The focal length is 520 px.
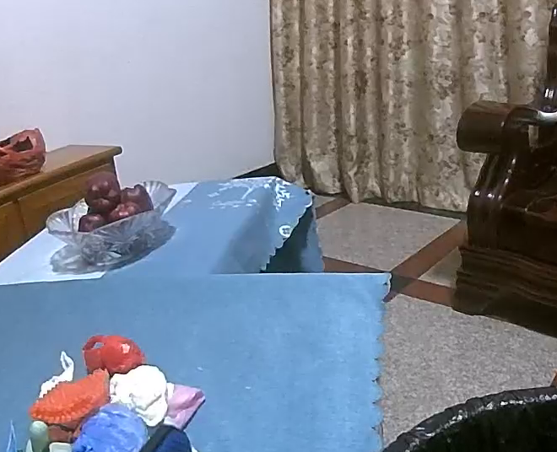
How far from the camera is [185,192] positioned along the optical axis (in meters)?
1.286

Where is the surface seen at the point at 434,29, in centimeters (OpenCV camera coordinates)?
(64.5, -89.4, 212.1)

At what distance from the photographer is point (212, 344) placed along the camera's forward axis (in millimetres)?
617

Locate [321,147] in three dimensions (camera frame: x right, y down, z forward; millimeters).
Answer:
(215, -411, 2715)

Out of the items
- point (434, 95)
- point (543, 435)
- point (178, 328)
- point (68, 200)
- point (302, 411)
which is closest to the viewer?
point (543, 435)

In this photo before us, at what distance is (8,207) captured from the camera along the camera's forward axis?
1.486 m

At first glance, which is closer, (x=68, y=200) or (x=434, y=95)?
(x=68, y=200)

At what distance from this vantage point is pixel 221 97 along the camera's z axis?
258.4 cm

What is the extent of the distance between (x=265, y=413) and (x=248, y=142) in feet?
7.789

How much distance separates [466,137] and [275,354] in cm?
99.5

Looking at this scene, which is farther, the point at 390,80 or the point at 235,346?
the point at 390,80

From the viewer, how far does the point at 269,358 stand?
57.2cm

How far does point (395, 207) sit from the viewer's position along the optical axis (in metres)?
2.455

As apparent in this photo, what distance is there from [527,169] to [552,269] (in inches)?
12.89

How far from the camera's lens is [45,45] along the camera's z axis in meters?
1.851

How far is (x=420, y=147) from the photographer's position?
2.336 meters

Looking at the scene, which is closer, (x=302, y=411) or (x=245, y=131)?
(x=302, y=411)

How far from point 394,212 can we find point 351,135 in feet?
1.510

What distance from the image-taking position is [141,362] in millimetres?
570

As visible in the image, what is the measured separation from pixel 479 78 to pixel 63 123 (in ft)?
5.746

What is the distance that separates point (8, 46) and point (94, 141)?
0.583 meters

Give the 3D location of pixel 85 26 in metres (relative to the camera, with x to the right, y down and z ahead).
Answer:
(-0.846, -0.836, 1.967)

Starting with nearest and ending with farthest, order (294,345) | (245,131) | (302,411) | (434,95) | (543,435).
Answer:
(543,435) < (302,411) < (294,345) < (434,95) < (245,131)
